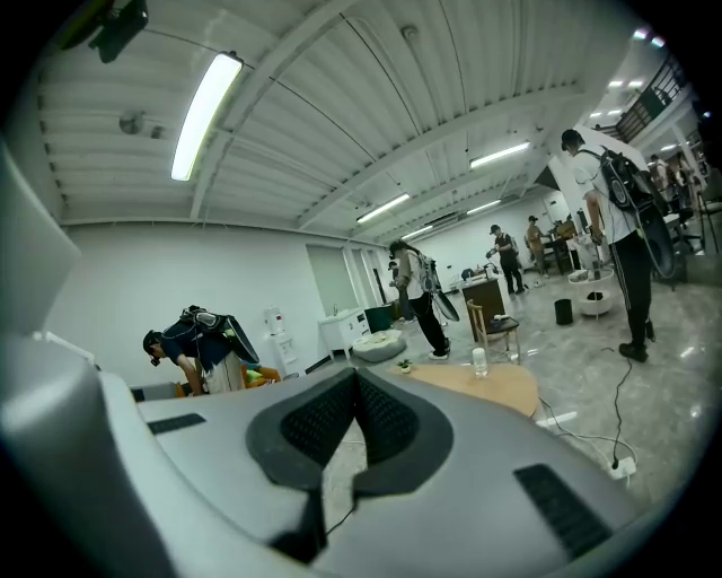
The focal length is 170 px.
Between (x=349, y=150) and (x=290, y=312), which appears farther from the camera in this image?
(x=290, y=312)

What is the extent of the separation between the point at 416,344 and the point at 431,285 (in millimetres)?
1248

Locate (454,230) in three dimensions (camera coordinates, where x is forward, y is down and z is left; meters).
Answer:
(4.788, -1.682, -2.955)

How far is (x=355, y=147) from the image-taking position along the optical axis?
1850 mm

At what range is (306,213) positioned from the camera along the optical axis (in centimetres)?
305.2

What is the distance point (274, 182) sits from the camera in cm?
201.5

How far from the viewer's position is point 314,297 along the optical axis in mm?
3363

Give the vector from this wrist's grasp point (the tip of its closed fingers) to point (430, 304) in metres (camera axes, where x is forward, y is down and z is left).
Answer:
(1.853, 0.187, -0.863)

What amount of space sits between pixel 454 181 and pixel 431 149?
4.996ft

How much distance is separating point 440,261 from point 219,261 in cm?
558.9

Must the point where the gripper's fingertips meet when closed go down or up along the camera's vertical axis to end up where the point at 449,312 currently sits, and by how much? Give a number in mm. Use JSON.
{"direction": "down", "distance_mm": 274}

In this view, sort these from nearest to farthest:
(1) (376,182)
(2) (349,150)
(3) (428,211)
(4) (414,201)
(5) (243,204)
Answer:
(2) (349,150), (5) (243,204), (1) (376,182), (4) (414,201), (3) (428,211)

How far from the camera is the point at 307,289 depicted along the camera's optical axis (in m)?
3.28

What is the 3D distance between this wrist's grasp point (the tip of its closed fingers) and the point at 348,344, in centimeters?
311.6

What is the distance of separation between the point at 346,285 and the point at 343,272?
35.2cm

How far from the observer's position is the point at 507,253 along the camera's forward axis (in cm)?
289.9

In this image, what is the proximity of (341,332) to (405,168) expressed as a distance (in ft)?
10.27

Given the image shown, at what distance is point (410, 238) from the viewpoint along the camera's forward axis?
18.020 feet

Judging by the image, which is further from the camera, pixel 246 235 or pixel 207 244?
pixel 246 235

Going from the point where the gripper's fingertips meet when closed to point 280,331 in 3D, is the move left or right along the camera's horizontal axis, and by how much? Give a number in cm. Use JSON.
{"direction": "left", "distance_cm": 116.4}

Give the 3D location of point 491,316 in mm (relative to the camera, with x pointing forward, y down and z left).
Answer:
(1853, 417, -1701)

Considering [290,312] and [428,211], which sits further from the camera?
[428,211]

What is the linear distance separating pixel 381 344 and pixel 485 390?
1.92 metres

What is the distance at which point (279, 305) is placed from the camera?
267.3 cm

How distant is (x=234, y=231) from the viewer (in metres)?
2.33

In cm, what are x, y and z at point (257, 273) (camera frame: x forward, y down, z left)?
(251.7, -17.4, 166.1)

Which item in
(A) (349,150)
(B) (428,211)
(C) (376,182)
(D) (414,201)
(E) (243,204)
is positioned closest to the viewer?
(A) (349,150)
